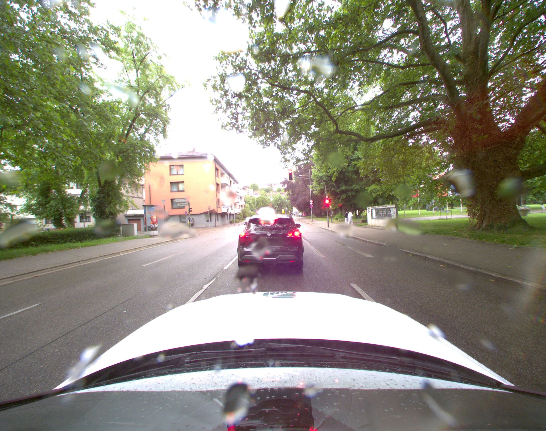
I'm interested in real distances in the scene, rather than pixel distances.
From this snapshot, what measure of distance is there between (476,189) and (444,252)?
192 inches

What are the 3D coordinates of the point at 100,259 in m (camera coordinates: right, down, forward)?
(-7.88, 2.00, 9.14)

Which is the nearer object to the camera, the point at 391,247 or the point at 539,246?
the point at 539,246

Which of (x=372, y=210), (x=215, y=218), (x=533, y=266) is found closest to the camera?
(x=533, y=266)

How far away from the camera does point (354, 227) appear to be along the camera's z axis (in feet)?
63.1

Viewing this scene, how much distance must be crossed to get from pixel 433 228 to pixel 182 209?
3296 cm

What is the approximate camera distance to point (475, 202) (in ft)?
31.9

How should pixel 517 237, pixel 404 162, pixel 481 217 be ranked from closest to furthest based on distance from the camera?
pixel 517 237, pixel 481 217, pixel 404 162

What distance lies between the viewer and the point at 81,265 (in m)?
8.11

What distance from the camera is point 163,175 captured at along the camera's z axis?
33.6 m

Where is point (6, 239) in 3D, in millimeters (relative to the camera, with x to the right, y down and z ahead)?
(-14730, 1336, 11117)

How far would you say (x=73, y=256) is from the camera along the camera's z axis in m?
9.26

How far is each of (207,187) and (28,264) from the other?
27.1 m

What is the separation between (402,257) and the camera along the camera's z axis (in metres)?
7.02

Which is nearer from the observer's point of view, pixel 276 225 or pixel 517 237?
pixel 276 225

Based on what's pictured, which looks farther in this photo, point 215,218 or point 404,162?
point 215,218

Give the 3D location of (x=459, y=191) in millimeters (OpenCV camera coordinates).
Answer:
(8592, -1057, 9614)

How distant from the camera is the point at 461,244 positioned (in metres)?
7.82

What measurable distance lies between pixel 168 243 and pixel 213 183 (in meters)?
21.3

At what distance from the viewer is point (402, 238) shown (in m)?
10.5

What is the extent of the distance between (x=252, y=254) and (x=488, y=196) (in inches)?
440

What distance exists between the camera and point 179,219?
3414 cm

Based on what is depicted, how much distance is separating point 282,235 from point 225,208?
35811 millimetres
